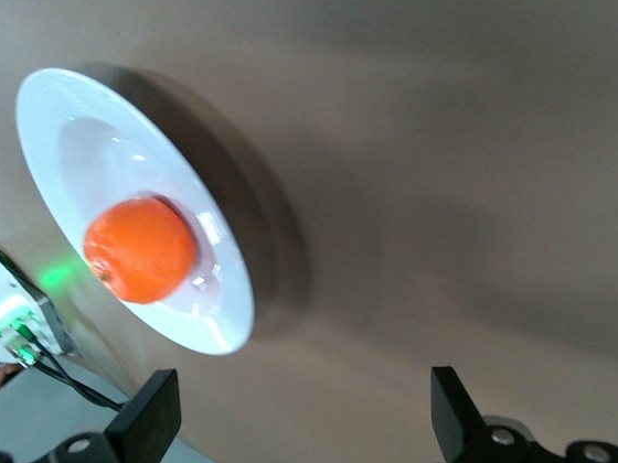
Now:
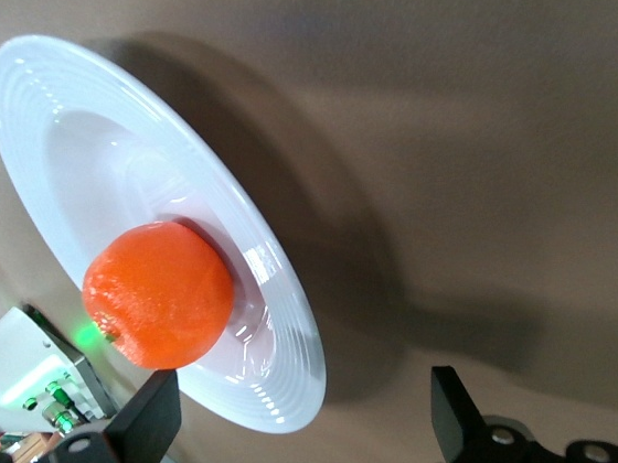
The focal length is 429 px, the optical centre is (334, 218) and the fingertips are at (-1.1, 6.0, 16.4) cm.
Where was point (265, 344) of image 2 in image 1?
[214, 291]
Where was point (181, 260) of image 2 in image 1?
[159, 228]
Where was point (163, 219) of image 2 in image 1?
[145, 195]
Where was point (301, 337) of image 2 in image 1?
[239, 287]
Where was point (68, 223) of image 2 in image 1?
[67, 190]
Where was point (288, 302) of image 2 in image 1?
[232, 263]
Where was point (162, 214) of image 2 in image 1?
[143, 190]
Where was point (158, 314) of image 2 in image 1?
[141, 264]
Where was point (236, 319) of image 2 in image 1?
[194, 271]
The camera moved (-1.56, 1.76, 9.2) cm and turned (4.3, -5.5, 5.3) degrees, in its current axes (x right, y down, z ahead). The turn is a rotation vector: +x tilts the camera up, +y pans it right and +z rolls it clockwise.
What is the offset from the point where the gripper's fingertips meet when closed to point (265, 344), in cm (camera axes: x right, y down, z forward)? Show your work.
Match in image 1: (214, 291)
Lens distortion: small, but the point shifts too little to triangulate reliably
Estimated depth ~ 21.0 cm
Right of the camera = (x - centre x) * depth / focal length = (265 - 334) * 21.0 / 429 = -3.4 cm
Down from the camera = (y - centre y) * depth / focal length = (344 - 218) * 21.0 / 429 = 6.2 cm
From the fingertips = (right, down, depth) - fingertips = (-3.4, 6.2, 21.0) - (-1.1, 6.0, 16.4) = (-2.3, 0.2, 4.6) cm
Would closing now pinch that exact spot? no
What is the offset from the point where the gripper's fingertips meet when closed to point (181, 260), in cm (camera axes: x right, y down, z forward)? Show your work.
Match in image 1: (159, 228)
Lens distortion: small, but the point shifts too little to triangulate reliably
Estimated depth ~ 20.0 cm
Right of the camera = (x - centre x) * depth / focal length = (181 - 334) * 20.0 / 429 = -7.1 cm
Down from the camera = (y - centre y) * depth / focal length = (260 - 218) * 20.0 / 429 = 2.0 cm
From the fingertips = (right, down, depth) - fingertips = (-7.1, 2.0, 20.0) - (-1.1, 6.0, 16.4) = (-6.0, -4.0, 3.6) cm
Would closing now pinch that exact spot? no
